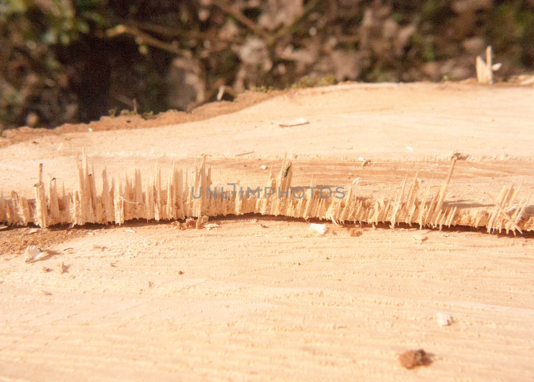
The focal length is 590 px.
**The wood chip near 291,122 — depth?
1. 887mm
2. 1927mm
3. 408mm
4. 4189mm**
3

